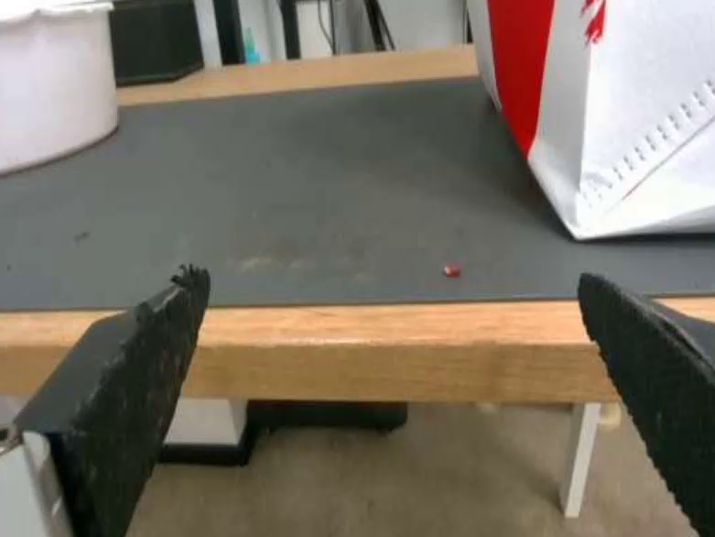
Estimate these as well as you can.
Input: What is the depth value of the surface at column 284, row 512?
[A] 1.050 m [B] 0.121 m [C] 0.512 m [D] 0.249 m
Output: [A] 1.050 m
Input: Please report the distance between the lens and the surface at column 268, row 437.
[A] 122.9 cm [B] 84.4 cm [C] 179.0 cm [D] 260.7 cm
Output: [A] 122.9 cm
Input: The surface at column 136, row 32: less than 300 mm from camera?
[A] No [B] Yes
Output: [A] No
